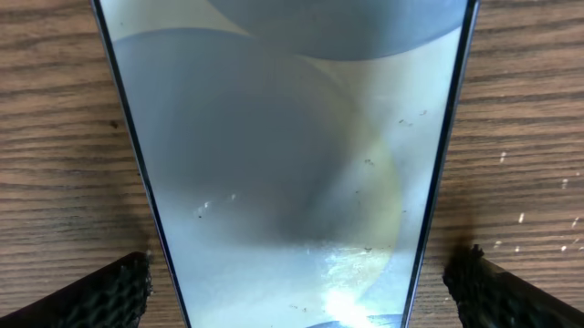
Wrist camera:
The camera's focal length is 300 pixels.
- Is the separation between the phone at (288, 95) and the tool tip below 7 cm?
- yes
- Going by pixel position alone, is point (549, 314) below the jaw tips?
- yes
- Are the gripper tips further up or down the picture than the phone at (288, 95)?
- down
